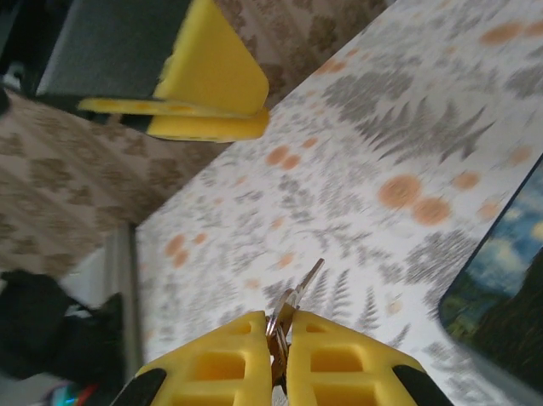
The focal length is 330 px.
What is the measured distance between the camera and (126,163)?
63.2cm

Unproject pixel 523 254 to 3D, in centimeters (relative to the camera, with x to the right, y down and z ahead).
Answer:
(11.6, 2.3, 15.0)

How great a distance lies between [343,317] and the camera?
266mm

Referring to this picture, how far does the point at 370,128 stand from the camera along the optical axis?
403 mm

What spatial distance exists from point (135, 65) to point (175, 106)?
0.018 metres

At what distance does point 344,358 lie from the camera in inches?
2.83

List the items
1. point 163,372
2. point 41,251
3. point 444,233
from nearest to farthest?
point 163,372
point 444,233
point 41,251

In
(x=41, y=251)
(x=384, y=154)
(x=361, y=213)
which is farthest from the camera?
(x=41, y=251)

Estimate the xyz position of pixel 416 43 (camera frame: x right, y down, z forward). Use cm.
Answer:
(20.6, -22.6, 46.6)

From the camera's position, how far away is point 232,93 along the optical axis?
11.7 cm

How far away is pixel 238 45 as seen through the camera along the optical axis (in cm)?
11.2

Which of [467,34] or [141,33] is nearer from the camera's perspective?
[141,33]

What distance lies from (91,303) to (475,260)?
54.9 centimetres

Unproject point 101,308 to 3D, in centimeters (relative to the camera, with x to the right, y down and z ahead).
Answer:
(-24.8, 15.4, 48.2)

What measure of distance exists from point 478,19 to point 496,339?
0.440 metres

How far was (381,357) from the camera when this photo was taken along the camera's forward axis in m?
0.065

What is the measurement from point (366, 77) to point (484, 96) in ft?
0.625

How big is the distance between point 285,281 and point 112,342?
0.239 m

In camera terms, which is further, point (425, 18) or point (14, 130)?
point (14, 130)

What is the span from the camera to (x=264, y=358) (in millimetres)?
66

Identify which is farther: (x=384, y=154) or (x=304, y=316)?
(x=384, y=154)

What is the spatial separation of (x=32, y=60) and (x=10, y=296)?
0.331 meters

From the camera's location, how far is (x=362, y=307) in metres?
0.261
